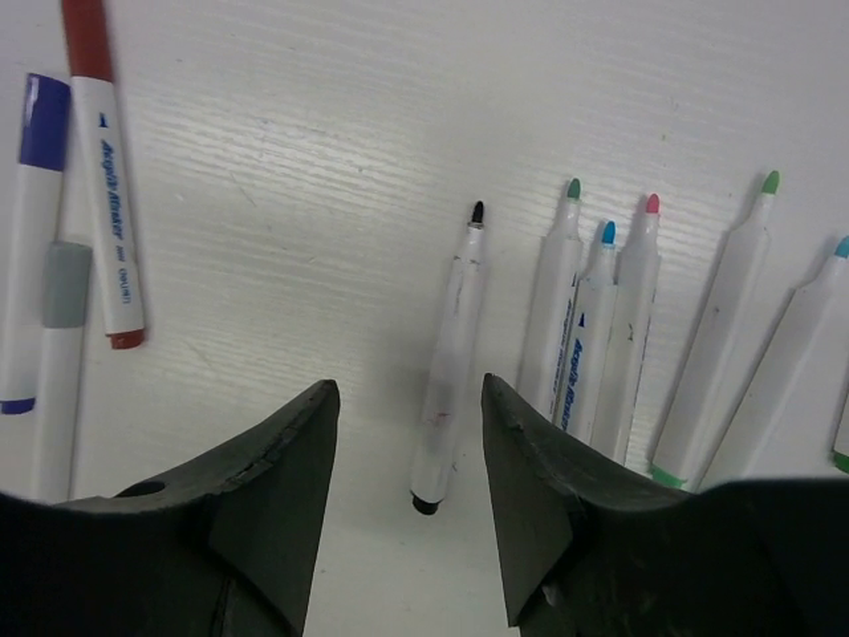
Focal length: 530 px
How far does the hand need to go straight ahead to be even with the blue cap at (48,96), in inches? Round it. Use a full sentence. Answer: The approach-axis offset between the TCP and the blue cap at (48,96) is 3 inches.
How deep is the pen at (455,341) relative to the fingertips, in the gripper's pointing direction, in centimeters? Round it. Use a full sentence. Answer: The pen at (455,341) lies ahead of the gripper tips, along the gripper axis, by 3 centimeters.
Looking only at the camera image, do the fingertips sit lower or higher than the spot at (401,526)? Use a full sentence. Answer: In the camera image, the fingertips appear higher than the spot at (401,526).
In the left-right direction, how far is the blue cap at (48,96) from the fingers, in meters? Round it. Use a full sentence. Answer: The side offset from the fingertips to the blue cap at (48,96) works out to 0.12 meters to the left.
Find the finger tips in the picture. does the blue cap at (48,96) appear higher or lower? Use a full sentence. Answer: The blue cap at (48,96) is higher in the picture.
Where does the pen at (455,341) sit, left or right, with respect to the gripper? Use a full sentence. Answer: Compared with the jaws, the pen at (455,341) is off to the right.
